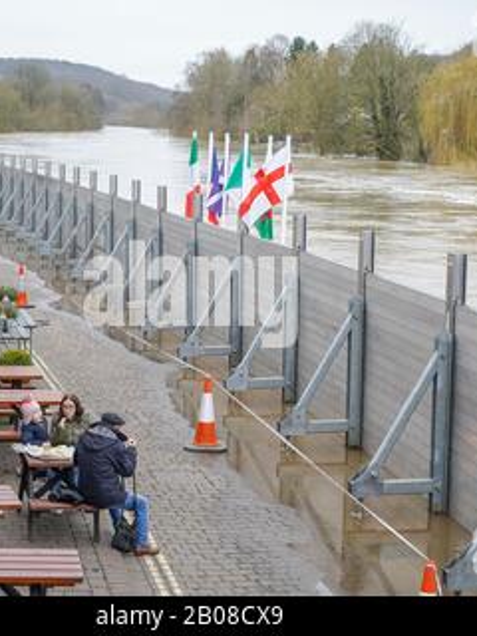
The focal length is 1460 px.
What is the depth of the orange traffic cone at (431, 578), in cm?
1043.8
